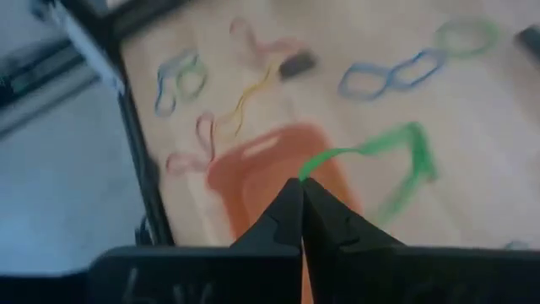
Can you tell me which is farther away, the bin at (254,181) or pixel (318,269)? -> bin at (254,181)
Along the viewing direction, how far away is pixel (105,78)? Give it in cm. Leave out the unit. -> 47.8
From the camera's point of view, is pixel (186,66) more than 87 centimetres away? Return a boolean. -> False
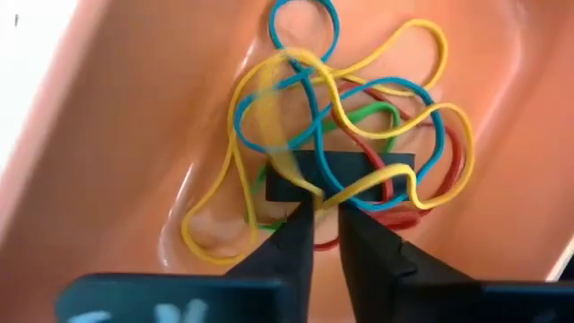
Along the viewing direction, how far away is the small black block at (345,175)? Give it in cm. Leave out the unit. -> 12.0
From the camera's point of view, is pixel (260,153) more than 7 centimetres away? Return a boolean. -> True
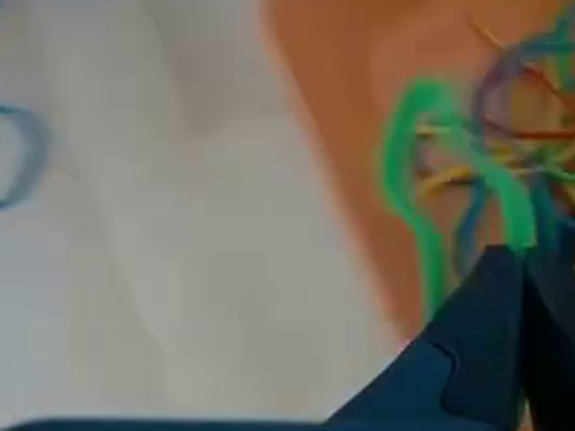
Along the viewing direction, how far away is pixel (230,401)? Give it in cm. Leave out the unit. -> 27.2
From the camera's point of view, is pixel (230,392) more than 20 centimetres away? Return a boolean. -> True
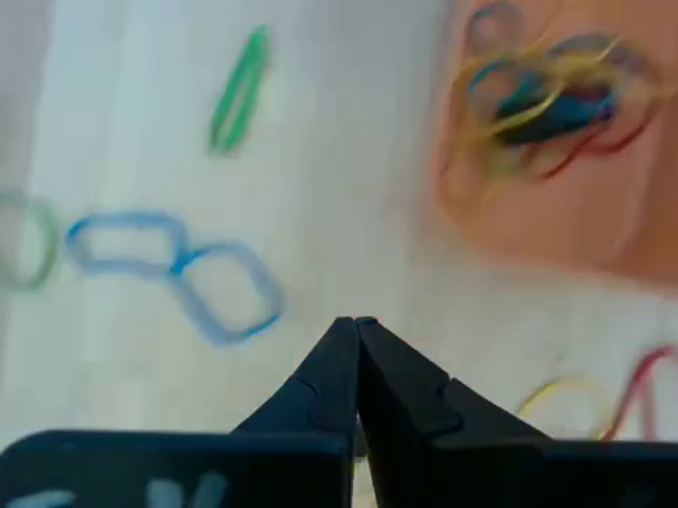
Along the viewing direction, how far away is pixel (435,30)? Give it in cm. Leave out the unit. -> 26.8
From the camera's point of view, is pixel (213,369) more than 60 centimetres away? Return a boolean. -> False
